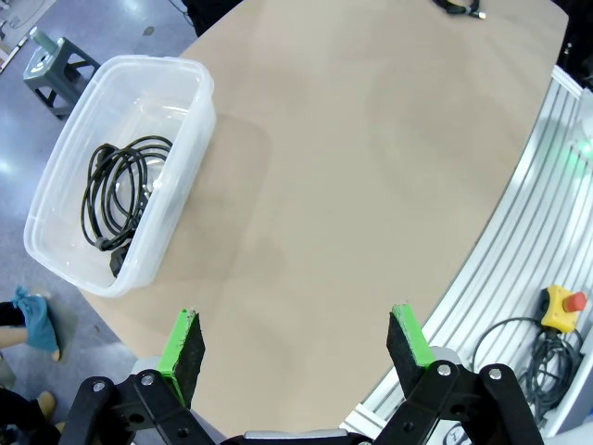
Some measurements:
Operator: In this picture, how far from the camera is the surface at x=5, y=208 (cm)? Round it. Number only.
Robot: 154
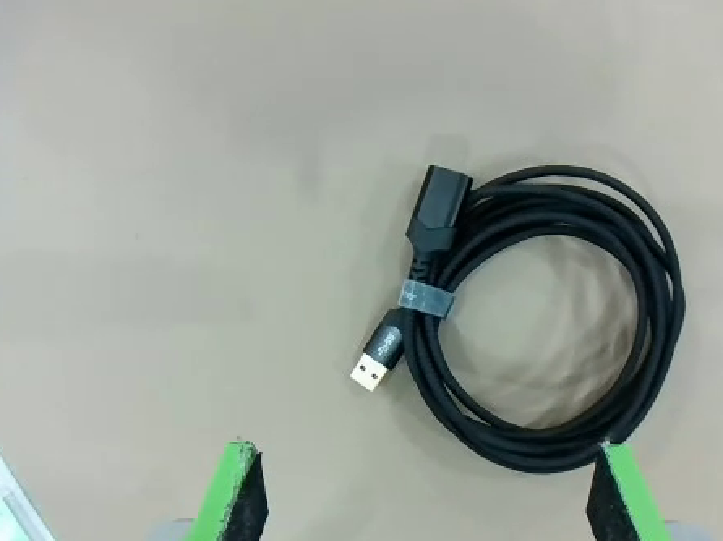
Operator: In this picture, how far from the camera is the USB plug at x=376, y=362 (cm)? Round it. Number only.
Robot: 24
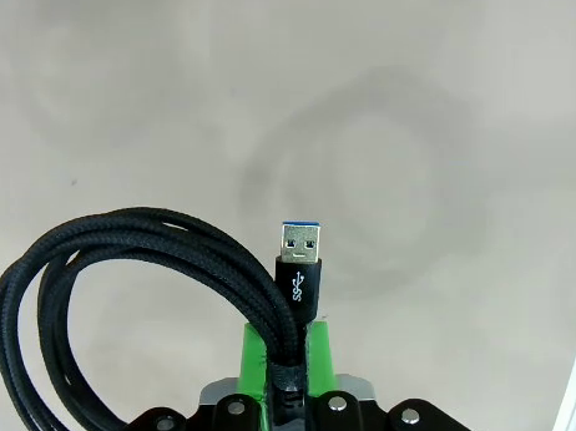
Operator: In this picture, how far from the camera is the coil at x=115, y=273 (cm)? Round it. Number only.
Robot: 29
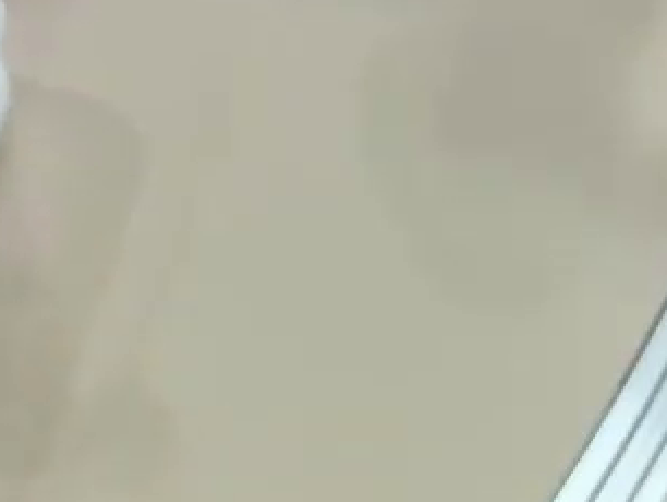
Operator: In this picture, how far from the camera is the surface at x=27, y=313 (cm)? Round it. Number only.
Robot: 46
